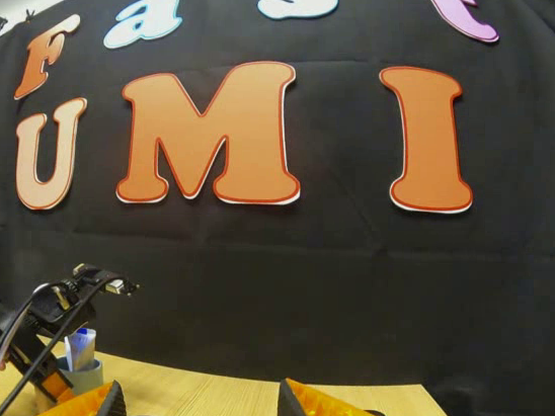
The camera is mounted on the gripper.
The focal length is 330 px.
Between point (414, 198) and point (253, 29), which is nearer the lens? Reply in plain English.

Should be point (414, 198).

Between point (158, 409) and point (83, 120), which is nearer the lens? Reply in plain English.

Should be point (158, 409).

Between point (393, 393) and point (15, 414), which is nearer the lens? Reply in plain English.

Should be point (15, 414).

Say the depth of point (326, 166). Use inches. Round it. Reply in plain English.

The depth is 20 inches.

How far do you reckon point (326, 166) is from point (15, 414), in inches? Round it. Reply in plain English.

I'd say 26 inches.

